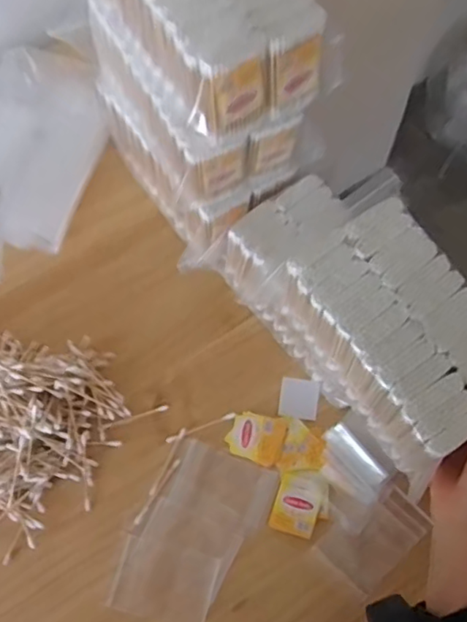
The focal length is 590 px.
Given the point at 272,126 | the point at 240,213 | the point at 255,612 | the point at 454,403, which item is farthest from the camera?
the point at 240,213

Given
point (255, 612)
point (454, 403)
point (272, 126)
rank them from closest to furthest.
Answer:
point (454, 403), point (255, 612), point (272, 126)

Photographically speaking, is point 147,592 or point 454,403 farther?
point 147,592

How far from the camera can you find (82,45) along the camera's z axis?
68.5cm

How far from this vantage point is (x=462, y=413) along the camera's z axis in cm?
44.6

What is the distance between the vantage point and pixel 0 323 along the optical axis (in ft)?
2.032

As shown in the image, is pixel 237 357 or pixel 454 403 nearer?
pixel 454 403

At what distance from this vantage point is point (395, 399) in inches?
17.52

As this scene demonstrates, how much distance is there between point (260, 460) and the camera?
56.2cm

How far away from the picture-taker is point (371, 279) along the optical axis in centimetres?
48.4

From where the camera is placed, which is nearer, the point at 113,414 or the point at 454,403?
the point at 454,403

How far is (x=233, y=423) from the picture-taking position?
579 mm

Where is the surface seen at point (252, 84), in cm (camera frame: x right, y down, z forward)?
(1.6, -16.6, 49.8)

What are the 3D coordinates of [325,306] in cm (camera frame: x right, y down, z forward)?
(7.4, 0.1, 47.5)

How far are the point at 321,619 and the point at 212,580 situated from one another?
10.9cm

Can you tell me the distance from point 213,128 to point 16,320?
28.2 centimetres

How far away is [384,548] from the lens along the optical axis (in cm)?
53.3

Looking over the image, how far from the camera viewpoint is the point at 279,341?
2.048 ft

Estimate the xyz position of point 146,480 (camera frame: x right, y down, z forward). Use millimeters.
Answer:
(-84, 165, 548)

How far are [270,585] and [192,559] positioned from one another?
0.253ft

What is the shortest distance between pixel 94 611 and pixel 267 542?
171 mm

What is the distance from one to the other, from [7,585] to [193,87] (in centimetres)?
44.7

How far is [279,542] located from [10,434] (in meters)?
0.274
